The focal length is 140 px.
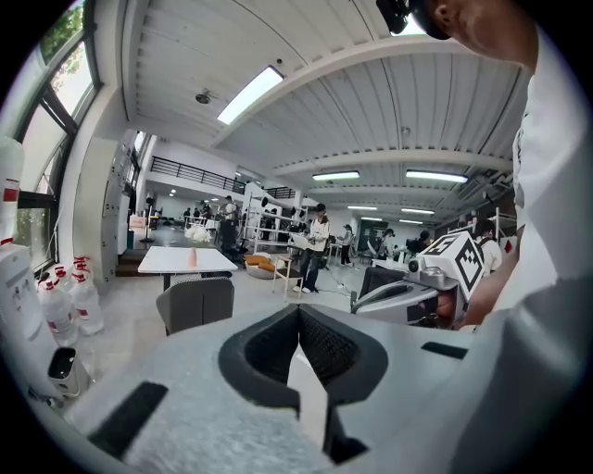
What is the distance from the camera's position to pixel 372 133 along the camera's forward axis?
6.077 feet

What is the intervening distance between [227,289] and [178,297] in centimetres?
25.6

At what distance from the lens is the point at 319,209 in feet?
8.026

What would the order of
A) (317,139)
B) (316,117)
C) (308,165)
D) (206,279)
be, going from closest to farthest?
1. (206,279)
2. (316,117)
3. (317,139)
4. (308,165)

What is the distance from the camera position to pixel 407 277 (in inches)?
7.60

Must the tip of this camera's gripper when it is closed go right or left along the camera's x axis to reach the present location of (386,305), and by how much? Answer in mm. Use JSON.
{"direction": "right", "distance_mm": 102}

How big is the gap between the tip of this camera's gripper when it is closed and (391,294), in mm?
167

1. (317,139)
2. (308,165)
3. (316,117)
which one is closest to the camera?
(316,117)

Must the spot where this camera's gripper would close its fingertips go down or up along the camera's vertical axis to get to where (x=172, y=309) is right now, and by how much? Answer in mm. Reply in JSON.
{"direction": "down", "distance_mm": 292}

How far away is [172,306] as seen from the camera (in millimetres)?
480

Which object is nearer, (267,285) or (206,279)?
(206,279)

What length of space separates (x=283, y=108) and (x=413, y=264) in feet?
8.196

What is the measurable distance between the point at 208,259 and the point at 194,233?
1.326 feet

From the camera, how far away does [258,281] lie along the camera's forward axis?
2640 millimetres

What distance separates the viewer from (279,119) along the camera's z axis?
1.936 m

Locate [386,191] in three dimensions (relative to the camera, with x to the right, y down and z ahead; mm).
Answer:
(2788, -1375, 3715)

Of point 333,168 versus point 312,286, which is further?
point 333,168

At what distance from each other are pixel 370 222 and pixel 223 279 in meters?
5.332

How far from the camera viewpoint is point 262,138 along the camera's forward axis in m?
2.513

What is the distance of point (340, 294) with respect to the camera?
253.2 cm

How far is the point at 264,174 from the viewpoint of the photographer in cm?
392.2

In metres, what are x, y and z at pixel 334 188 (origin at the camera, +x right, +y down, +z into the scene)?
(1.326, -1.605, 4.457)

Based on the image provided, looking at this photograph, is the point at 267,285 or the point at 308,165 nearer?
the point at 267,285

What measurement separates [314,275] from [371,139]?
2.704 meters

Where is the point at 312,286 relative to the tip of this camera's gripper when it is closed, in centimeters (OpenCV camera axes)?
(32.3, 91.5, 246.3)

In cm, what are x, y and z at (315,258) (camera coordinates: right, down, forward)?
(37.1, 42.0, 253.9)

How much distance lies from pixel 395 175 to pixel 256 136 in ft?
11.246
